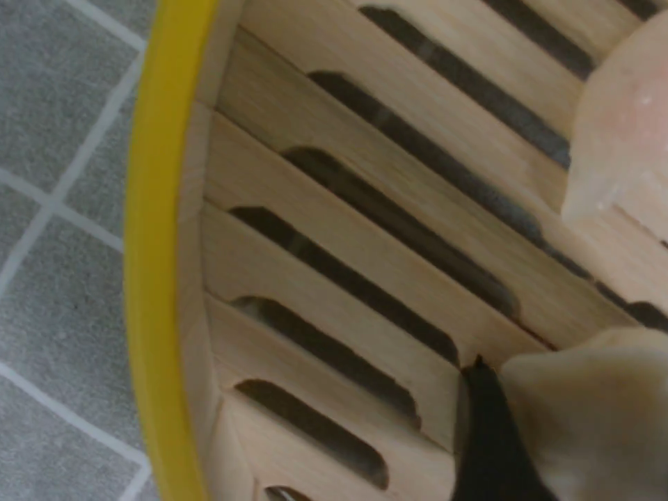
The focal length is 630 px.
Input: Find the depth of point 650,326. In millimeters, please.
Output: About 123 mm from the camera.
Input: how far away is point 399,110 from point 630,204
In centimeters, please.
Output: That's roughly 4.7 cm.
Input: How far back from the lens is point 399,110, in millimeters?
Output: About 115 mm from the camera.
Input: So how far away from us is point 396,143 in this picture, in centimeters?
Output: Its depth is about 11.6 cm.
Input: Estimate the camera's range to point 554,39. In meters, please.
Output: Approximately 0.115 m.
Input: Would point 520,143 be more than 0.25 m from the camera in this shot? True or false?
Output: False
